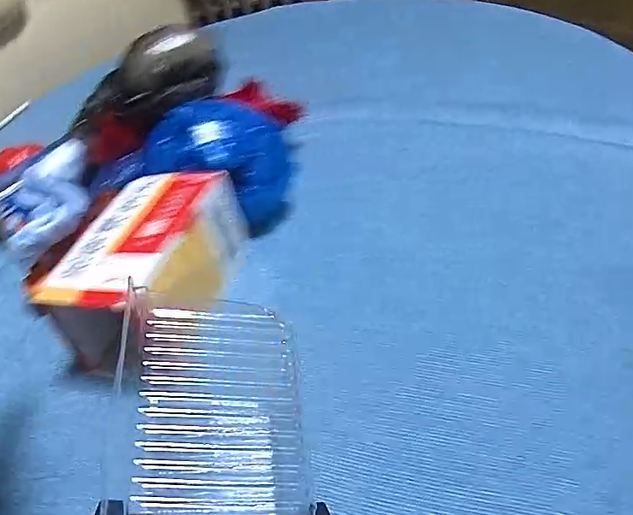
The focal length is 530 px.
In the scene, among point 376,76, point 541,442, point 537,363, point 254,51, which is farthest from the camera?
point 254,51

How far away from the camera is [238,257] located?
0.232 m

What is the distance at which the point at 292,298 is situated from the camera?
0.697 ft

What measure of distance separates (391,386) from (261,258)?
0.309 ft

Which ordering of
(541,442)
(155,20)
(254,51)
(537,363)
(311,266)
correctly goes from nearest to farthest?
(541,442) → (537,363) → (311,266) → (254,51) → (155,20)

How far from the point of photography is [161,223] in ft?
0.625

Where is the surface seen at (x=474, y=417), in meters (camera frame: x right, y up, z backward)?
(0.051, -0.047, -0.154)

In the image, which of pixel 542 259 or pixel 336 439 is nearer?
pixel 336 439

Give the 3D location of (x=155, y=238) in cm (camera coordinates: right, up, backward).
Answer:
(-5.8, 0.8, -18.5)

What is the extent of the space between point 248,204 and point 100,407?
110mm

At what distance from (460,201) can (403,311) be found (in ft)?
0.254

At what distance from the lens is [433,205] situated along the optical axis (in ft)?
0.806

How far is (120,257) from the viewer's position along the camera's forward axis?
180mm

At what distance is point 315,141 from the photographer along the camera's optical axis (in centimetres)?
32.4

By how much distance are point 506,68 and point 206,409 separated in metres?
0.364

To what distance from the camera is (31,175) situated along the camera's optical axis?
23.3cm

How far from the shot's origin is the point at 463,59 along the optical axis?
1.320ft

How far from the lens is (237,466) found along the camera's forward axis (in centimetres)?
10.7

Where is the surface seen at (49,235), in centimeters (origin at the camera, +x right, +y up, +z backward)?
(-12.5, 1.5, -22.8)

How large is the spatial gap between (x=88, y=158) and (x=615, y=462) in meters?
0.257

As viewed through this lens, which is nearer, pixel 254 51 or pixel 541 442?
pixel 541 442

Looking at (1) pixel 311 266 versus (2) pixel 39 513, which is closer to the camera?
(2) pixel 39 513

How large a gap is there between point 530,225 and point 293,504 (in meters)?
0.170
